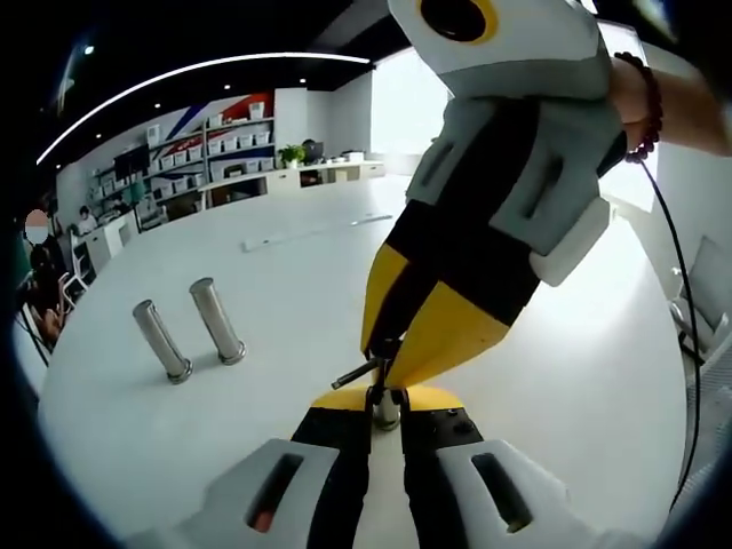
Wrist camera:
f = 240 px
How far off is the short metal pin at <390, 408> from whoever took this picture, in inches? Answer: ~4.6 inches.
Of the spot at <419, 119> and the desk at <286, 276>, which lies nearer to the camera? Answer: The desk at <286, 276>.
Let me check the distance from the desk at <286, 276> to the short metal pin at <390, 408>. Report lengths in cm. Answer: ~21.1 centimeters.
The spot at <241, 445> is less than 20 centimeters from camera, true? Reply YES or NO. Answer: YES.
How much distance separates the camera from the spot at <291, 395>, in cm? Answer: ~13.7 centimeters.
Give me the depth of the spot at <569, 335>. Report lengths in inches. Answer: ~7.0 inches.
